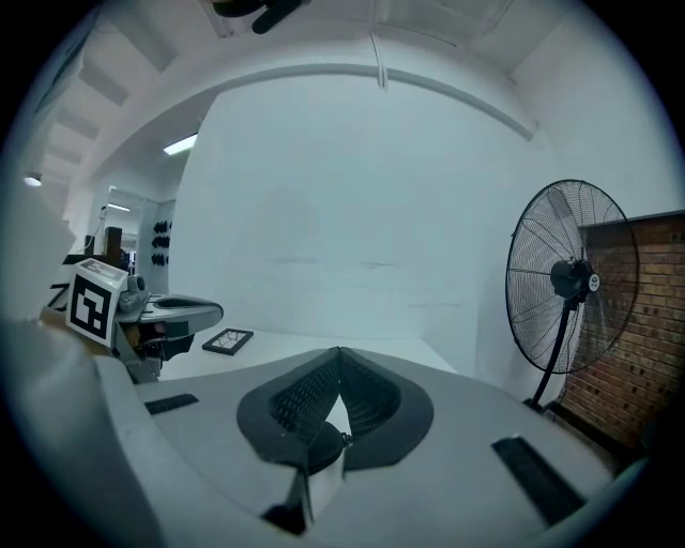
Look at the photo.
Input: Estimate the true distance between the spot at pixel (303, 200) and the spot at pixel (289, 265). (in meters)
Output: approx 0.253 m
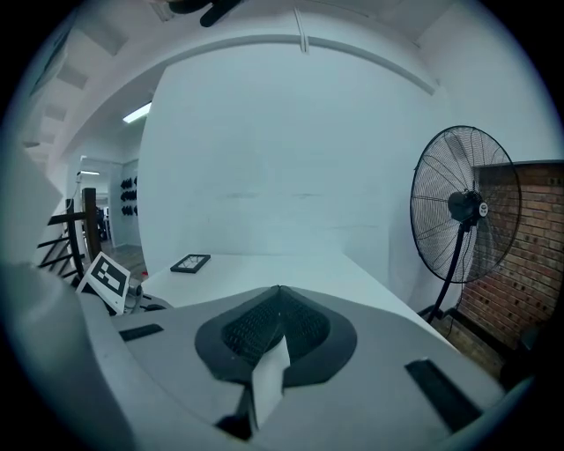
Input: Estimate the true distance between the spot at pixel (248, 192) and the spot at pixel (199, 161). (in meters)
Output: approx 0.298 m
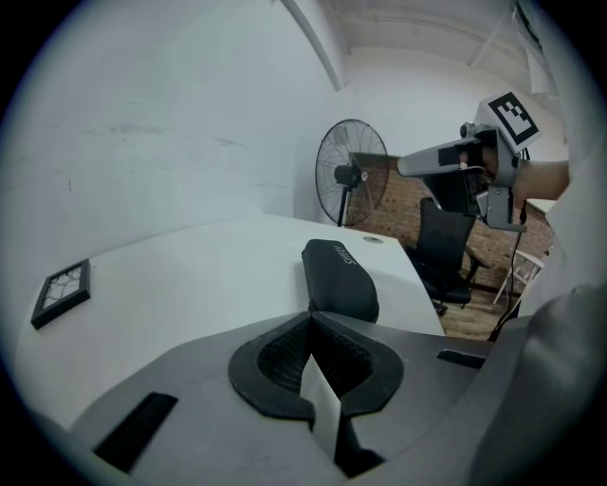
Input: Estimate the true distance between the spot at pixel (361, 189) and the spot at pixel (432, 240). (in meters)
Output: approx 0.789 m
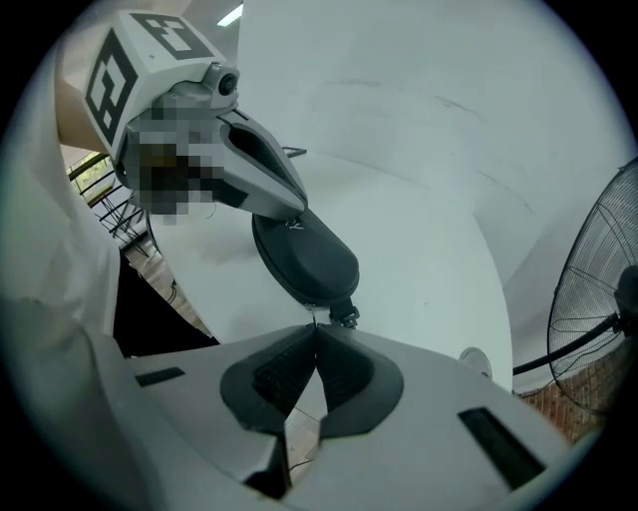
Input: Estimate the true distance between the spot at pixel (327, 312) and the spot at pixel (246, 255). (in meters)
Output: approx 0.120 m
